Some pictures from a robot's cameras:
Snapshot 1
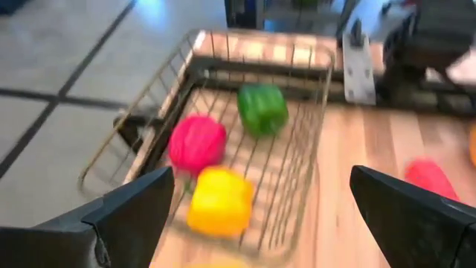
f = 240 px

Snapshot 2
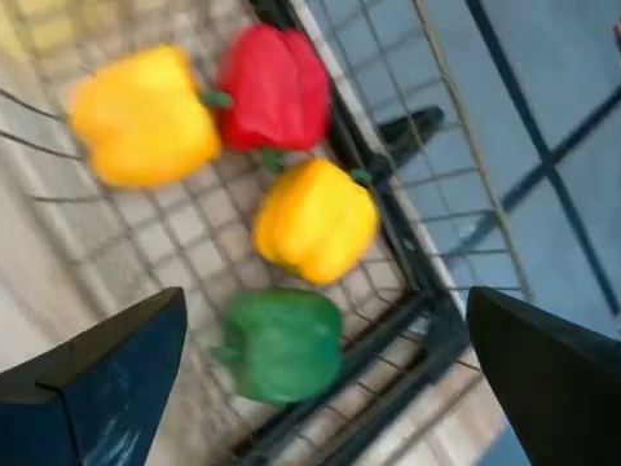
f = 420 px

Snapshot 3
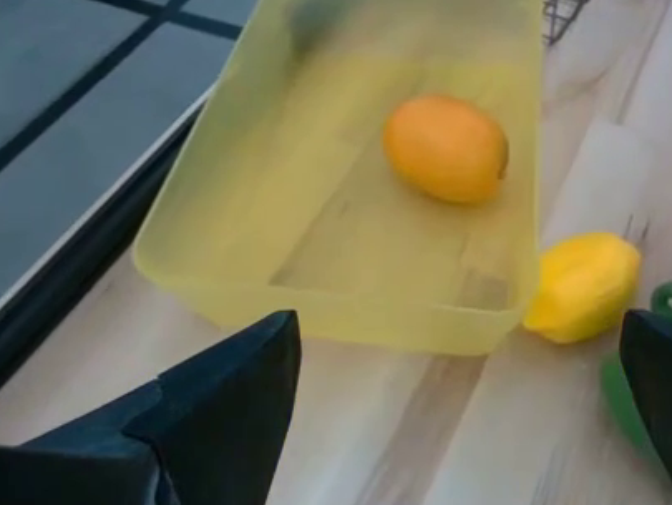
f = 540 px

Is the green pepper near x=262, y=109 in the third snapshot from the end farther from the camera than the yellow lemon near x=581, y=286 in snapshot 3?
yes
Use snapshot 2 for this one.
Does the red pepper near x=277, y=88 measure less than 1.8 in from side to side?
no
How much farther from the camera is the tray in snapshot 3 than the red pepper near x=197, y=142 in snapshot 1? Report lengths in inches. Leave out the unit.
2.1
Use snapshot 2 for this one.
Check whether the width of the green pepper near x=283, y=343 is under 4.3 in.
yes
